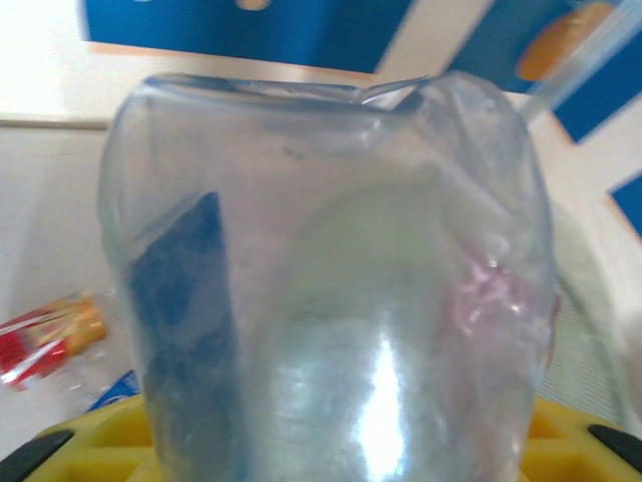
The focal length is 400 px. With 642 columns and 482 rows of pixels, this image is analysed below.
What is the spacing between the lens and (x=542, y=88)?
795mm

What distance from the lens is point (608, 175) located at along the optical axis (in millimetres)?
723

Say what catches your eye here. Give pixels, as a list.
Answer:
- bottle (331, 251)

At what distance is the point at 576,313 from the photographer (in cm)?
31.5

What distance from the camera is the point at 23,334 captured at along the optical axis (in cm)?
36.1

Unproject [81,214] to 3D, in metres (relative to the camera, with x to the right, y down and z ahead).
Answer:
(-0.304, -0.033, 0.495)

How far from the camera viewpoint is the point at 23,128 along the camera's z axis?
1.734 feet

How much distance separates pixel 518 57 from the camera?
2.322 ft

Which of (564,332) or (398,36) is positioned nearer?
(564,332)

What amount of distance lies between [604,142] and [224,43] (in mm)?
691

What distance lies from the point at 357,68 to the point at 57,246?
0.494m

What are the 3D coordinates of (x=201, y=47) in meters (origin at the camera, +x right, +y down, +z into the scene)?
(-0.160, -0.256, 0.521)

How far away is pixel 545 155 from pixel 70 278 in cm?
88.1

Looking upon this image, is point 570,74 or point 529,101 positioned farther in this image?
point 529,101

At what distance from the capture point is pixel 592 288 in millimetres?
766

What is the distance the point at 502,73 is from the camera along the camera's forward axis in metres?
0.734

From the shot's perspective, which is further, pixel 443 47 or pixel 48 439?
pixel 443 47

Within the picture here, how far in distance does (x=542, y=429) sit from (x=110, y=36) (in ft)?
1.889
